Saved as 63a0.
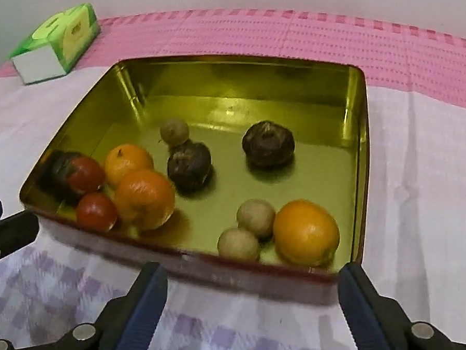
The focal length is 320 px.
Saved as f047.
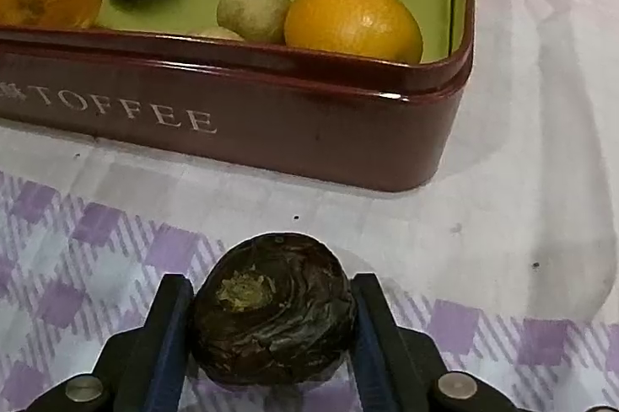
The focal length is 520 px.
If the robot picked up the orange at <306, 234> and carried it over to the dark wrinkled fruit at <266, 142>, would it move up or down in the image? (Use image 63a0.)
Up
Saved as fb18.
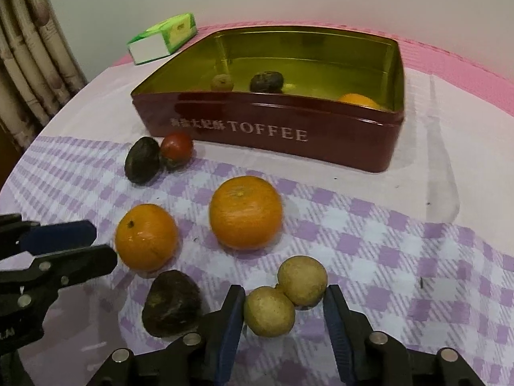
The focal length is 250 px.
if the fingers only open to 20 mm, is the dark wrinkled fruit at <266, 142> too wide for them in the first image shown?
Yes
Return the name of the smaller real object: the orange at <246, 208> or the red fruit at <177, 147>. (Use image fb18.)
The red fruit
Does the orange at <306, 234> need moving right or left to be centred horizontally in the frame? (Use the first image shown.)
Left
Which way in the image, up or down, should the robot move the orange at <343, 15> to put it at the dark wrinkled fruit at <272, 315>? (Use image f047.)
Down
